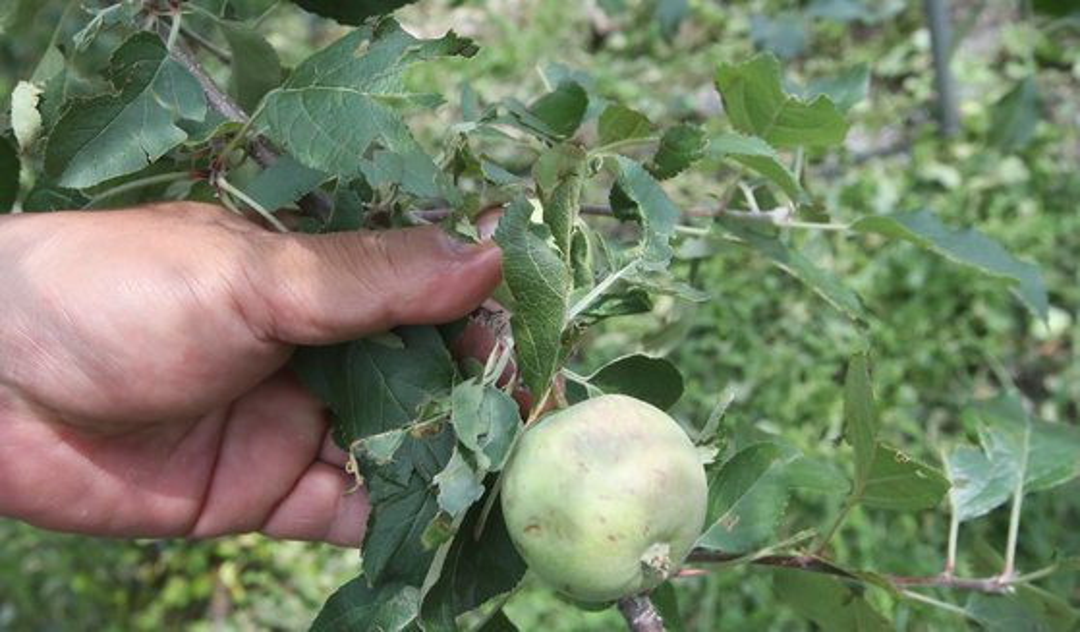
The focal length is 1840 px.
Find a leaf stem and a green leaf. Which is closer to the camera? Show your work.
Leaf stem: at (138, 186), depth ≈ 56.9 cm
Green leaf: at (354, 101), depth ≈ 49.7 cm
Depths: 49.7 < 56.9
Closer to the camera: green leaf
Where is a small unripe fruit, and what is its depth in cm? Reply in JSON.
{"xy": [605, 497], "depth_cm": 43.2}
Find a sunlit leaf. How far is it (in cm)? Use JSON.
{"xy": [534, 292], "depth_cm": 46.2}
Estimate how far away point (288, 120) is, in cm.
49.6
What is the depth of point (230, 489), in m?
0.632
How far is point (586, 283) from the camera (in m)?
0.478
